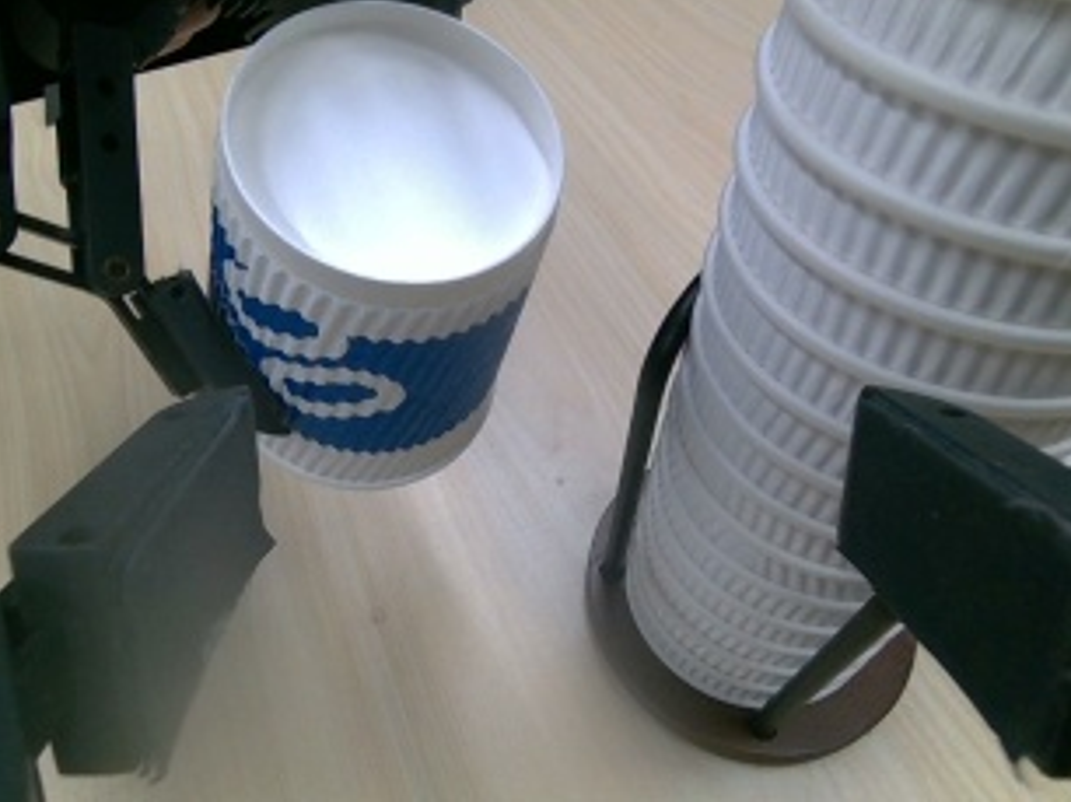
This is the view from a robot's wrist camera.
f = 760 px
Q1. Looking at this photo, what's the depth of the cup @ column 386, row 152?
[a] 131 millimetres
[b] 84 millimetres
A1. [a] 131 millimetres

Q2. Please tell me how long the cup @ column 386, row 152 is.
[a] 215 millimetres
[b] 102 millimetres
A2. [b] 102 millimetres

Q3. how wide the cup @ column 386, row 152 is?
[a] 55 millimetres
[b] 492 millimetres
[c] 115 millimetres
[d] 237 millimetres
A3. [a] 55 millimetres

